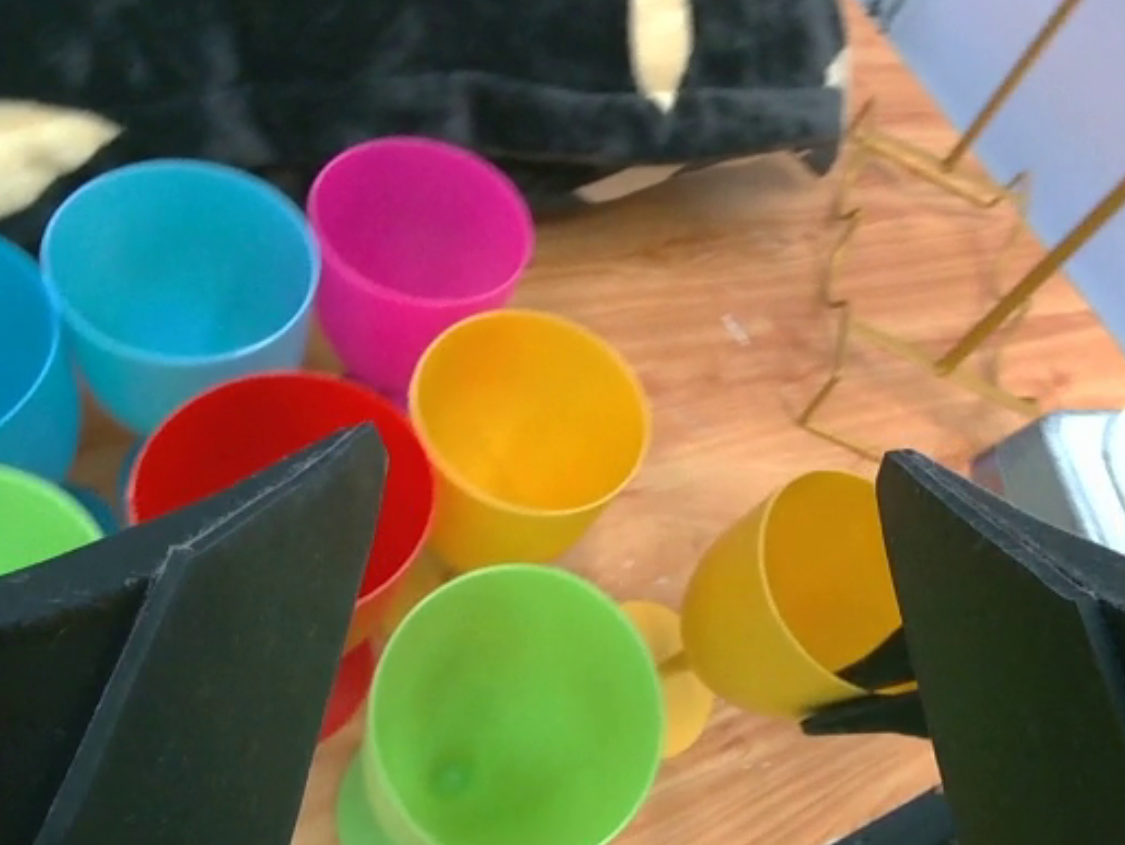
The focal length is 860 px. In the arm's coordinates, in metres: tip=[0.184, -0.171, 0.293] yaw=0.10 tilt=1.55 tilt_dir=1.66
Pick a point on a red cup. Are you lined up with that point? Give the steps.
Red cup: at (241, 425)
Going straight down, the gripper lands at: (428, 751)
Gap right in the picture ≈ -0.084 m
Gap up in the picture ≈ 0.072 m
Picture right, in the arm's axes = (cos(yaw), sin(yaw)) = (cos(0.10), sin(0.10)) = (0.995, 0.100)
Picture up, in the arm's axes = (-sin(yaw), cos(yaw)) = (-0.100, 0.995)
Move = gap right · picture right + gap up · picture up = -0.084 · (0.995, 0.100) + 0.072 · (-0.100, 0.995) = (-0.091, 0.063) m
Target = tip + move = (0.184, -0.171) + (-0.091, 0.063) = (0.093, -0.108) m
Length of the move = √((-0.091)² + 0.063²) = 0.111 m
Lined up (within 0.02 m)? 0.111 ≥ 0.02, so no
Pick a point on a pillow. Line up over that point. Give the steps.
Pillow: at (587, 3)
Going straight down, the gripper lands at: (428, 751)
Gap right in the picture ≈ 0.005 m
Gap up in the picture ≈ 0.321 m
Picture right, in the arm's axes = (cos(yaw), sin(yaw)) = (cos(0.10), sin(0.10)) = (0.995, 0.100)
Picture up, in the arm's axes = (-sin(yaw), cos(yaw)) = (-0.100, 0.995)
Move = gap right · picture right + gap up · picture up = 0.005 · (0.995, 0.100) + 0.321 · (-0.100, 0.995) = (-0.027, 0.320) m
Target = tip + move = (0.184, -0.171) + (-0.027, 0.320) = (0.157, 0.149) m
Length of the move = √((-0.027)² + 0.320²) = 0.321 m
Lined up already (within 0.02 m)? 0.321 ≥ 0.02, so no
